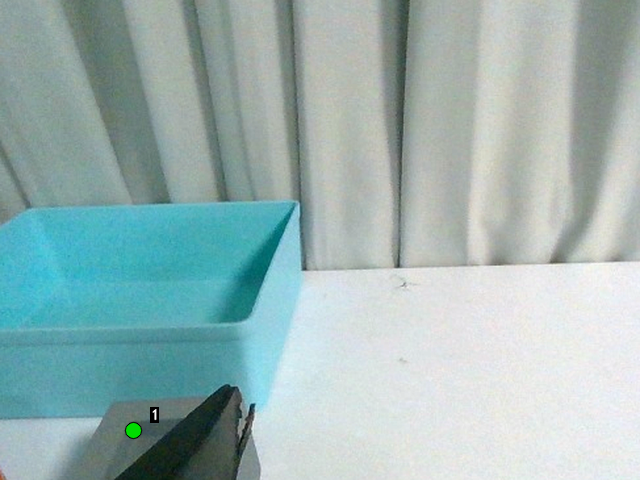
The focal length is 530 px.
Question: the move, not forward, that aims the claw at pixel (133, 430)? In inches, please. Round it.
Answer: Left 7 inches; down 8 inches.

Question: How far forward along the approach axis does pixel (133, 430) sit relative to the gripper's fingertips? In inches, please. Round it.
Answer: 7 inches.

